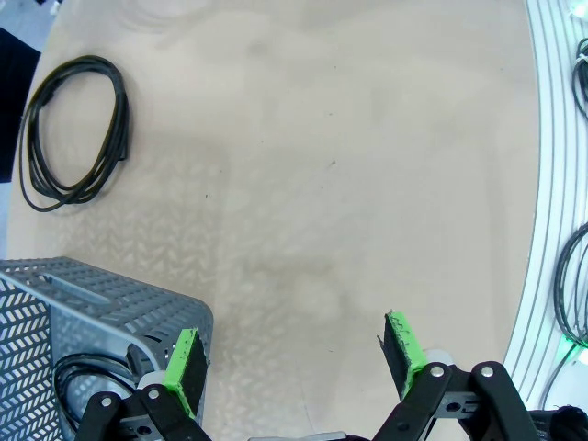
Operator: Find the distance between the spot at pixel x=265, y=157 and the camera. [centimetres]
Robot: About 28.6 centimeters
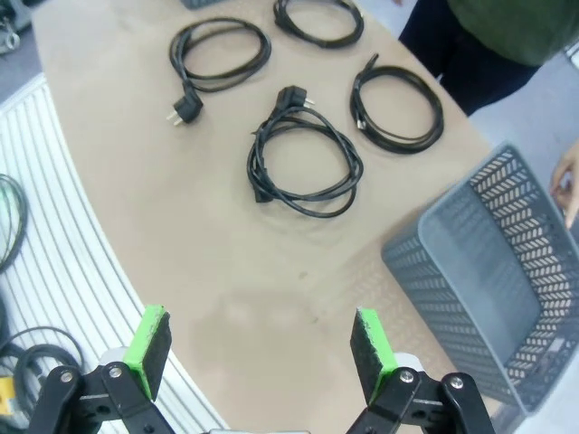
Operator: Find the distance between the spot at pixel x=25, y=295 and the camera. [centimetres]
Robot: About 48.4 centimeters
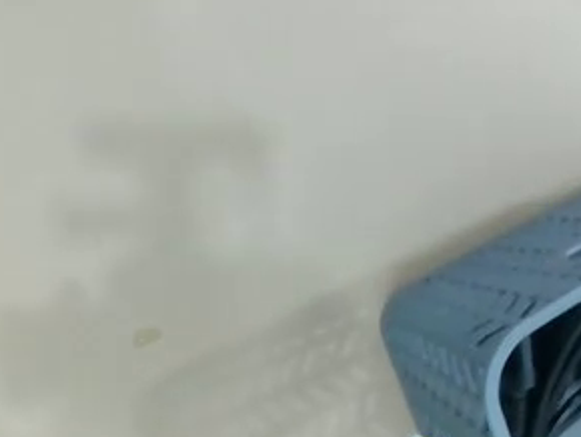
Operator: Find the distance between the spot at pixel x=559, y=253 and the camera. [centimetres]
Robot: About 27.8 centimeters
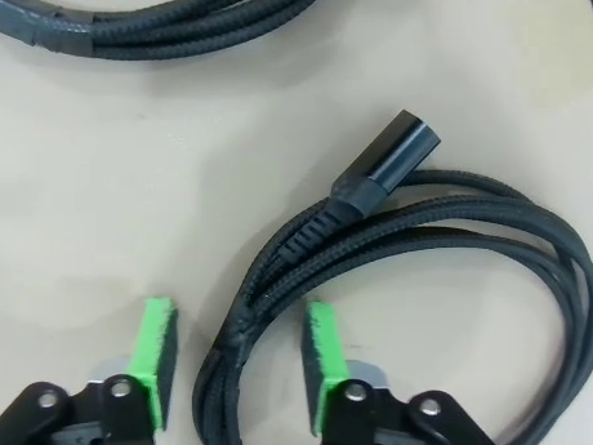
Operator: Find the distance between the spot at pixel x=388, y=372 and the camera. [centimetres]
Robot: About 16.7 centimeters
